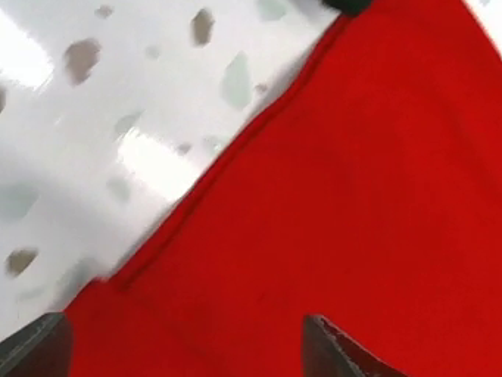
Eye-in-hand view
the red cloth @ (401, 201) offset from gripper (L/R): right by 9.7cm
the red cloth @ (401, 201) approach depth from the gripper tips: 11.0cm
